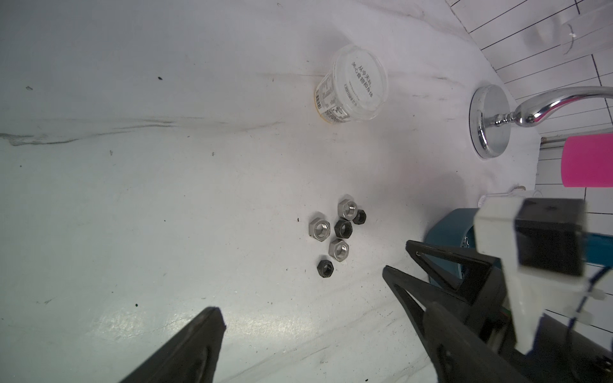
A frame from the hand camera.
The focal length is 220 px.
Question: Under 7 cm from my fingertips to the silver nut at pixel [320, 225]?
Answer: No.

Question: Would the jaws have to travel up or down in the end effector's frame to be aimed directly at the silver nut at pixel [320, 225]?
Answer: Down.

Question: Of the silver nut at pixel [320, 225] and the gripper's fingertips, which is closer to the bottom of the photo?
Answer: The gripper's fingertips.

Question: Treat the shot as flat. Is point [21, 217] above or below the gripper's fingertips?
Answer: Above.

